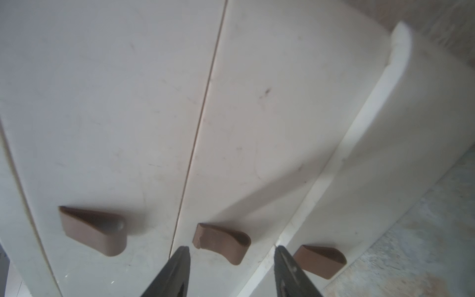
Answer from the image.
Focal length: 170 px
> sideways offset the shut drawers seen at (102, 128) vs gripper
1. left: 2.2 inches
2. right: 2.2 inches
1. left: 2.2 inches
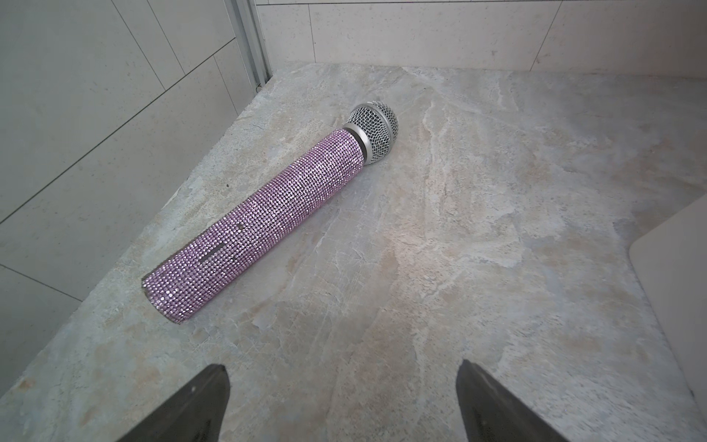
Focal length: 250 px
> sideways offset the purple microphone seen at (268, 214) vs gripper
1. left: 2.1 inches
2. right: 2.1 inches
1. left: 2.1 inches
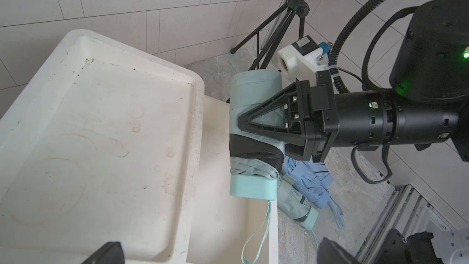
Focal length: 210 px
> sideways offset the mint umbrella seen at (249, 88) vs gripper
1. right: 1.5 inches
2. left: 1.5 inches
1. right: 1.5 inches
